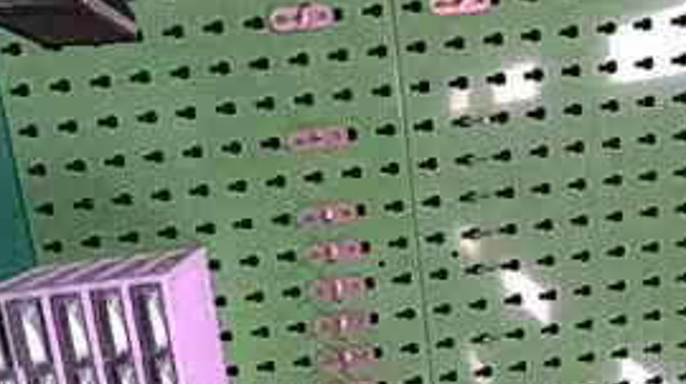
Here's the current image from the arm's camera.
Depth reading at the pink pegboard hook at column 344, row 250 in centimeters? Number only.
73.2
